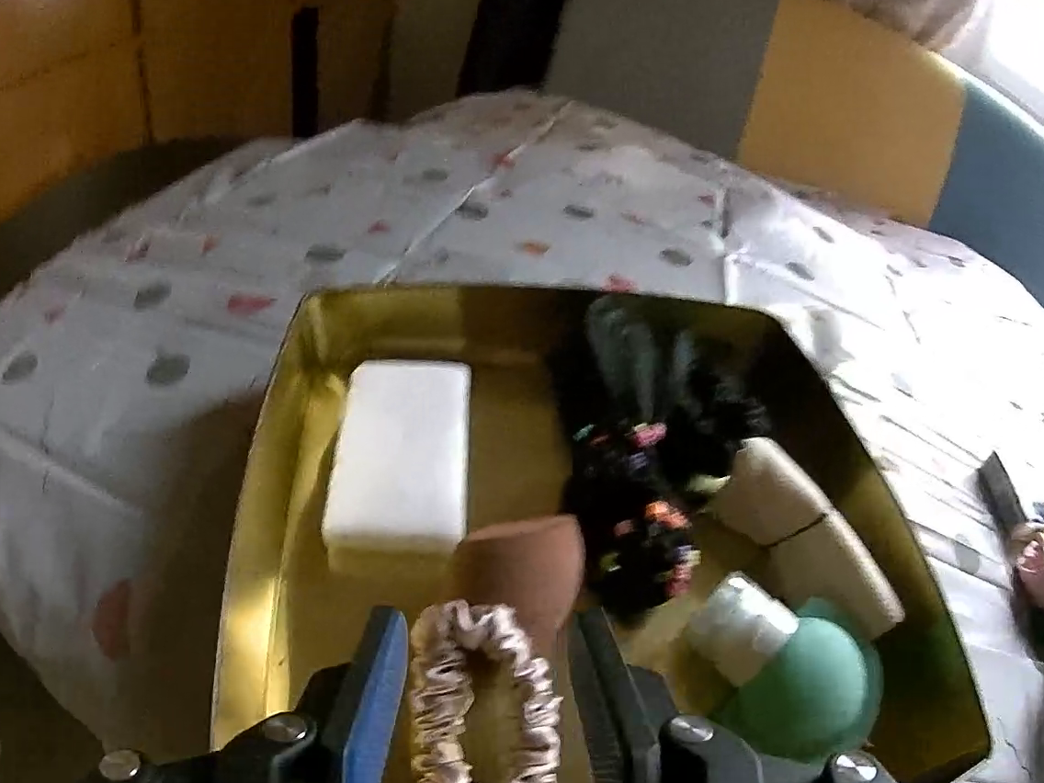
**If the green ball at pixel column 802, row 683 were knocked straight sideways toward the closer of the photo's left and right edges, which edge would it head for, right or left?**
right

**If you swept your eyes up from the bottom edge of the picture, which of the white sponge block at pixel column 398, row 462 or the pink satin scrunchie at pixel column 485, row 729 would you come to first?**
the pink satin scrunchie

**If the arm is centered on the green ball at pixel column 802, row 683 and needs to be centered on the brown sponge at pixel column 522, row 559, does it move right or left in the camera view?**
left

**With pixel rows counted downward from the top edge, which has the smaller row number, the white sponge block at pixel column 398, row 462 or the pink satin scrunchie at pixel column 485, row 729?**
the white sponge block

